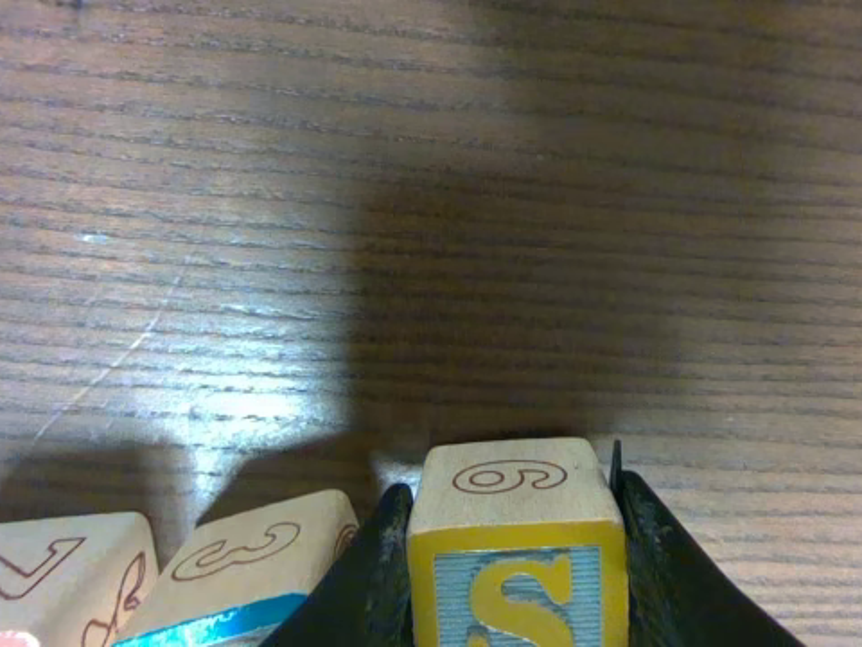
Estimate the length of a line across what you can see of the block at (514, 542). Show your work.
True size ≈ 2.9 cm
Edge pixels: (408, 542), (624, 542)
Apparent size = 624 - 408 = 216 px
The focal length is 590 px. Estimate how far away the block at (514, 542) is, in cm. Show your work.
Depth = focal length · true size / apparent size = 590 · 2.9 / 216 = 7.9 cm
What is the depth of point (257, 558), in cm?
9.0
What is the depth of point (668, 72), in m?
0.10
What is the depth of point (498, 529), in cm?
7.9
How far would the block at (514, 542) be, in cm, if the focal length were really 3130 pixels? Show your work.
Depth = focal length · true size / apparent size = 3130 · 2.9 / 216 = 42.0 cm
